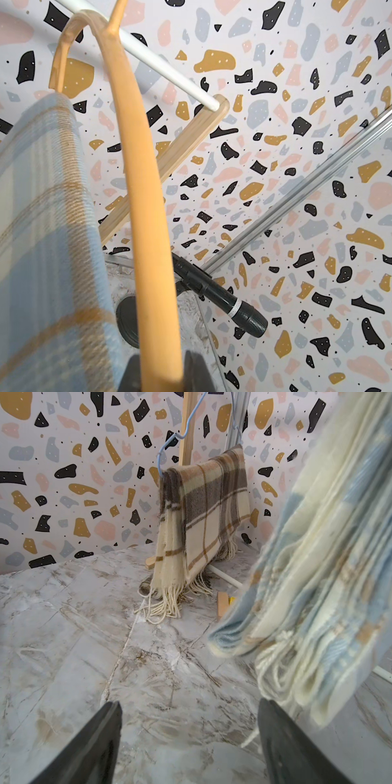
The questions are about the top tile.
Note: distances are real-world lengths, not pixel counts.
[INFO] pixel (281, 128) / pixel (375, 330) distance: 0.446 metres
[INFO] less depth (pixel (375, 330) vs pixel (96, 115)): Pixel (96, 115)
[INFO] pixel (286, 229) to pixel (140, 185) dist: 0.795 metres
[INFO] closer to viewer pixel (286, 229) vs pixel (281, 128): Pixel (281, 128)
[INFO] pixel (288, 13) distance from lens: 0.496 metres
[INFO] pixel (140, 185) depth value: 0.084 metres
